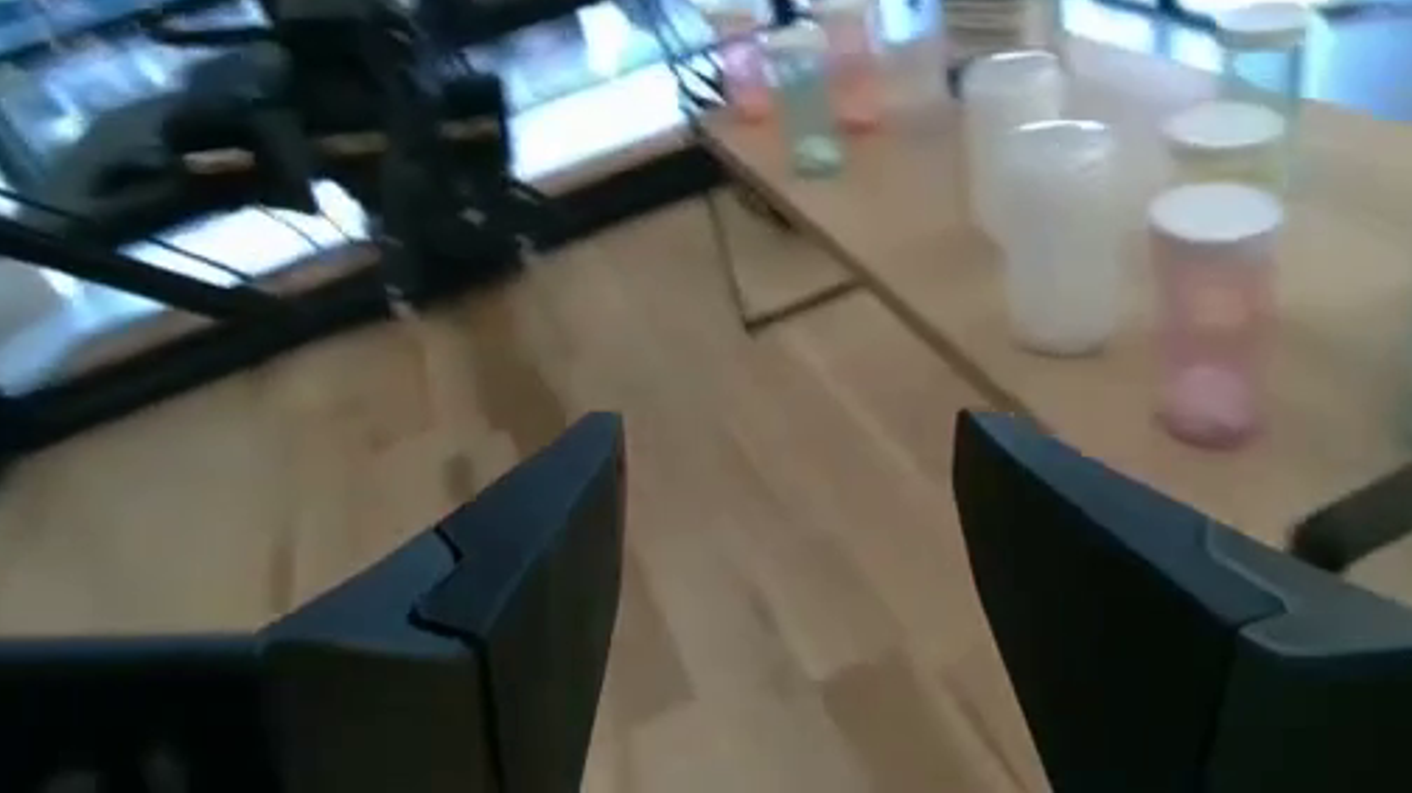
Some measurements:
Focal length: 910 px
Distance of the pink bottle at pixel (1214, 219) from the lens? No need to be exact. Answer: I'd say 8 in.
